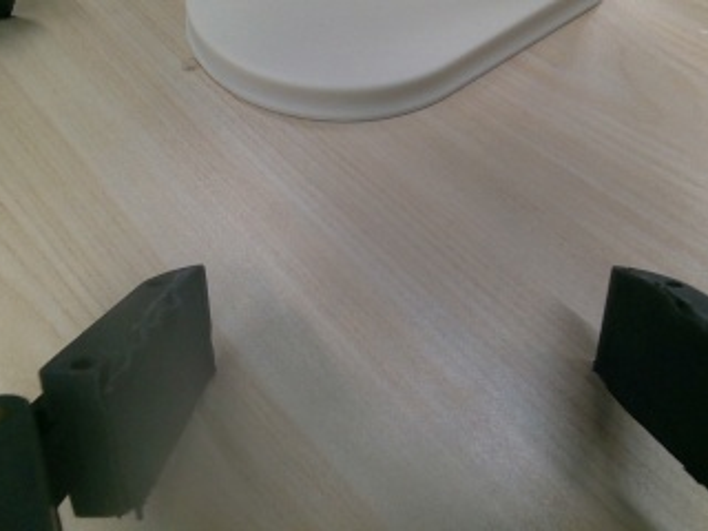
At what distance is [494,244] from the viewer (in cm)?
11.7

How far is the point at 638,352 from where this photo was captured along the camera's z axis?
79 millimetres

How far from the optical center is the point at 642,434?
0.314 ft

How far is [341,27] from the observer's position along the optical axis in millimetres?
147

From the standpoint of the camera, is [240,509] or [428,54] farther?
[428,54]

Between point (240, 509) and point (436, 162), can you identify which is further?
point (436, 162)

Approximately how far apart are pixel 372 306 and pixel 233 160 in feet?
0.19

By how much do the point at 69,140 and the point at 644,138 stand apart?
0.530 ft

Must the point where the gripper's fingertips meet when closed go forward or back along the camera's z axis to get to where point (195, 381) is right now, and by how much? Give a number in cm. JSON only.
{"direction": "back", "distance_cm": 2.1}

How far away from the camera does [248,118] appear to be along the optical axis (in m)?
0.14

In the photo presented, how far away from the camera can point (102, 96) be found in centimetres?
14.4

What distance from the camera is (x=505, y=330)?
0.11 meters

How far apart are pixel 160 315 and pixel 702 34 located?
183 mm

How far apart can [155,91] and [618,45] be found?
145 millimetres

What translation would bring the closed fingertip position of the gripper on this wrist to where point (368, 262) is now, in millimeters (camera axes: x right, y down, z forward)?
(-7, -9, 3)

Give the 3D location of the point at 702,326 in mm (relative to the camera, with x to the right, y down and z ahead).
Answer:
(49, 9, 67)

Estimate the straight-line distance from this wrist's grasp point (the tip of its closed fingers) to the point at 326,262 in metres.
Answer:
0.02

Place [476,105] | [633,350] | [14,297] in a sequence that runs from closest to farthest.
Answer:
[633,350]
[14,297]
[476,105]

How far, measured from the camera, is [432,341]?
4.17 inches

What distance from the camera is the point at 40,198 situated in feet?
0.41

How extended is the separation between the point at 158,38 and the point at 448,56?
0.09 meters

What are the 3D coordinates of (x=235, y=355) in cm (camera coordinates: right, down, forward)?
(-2.6, 2.0, 10.5)

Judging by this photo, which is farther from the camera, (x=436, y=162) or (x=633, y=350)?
(x=436, y=162)

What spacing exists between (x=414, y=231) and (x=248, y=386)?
5.4 centimetres

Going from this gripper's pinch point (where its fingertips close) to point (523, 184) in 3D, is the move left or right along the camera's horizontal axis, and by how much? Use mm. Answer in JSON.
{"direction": "right", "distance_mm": 34}

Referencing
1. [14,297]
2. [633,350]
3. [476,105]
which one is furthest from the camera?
[476,105]

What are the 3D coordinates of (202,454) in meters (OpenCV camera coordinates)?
(-0.030, 0.038, 0.096)
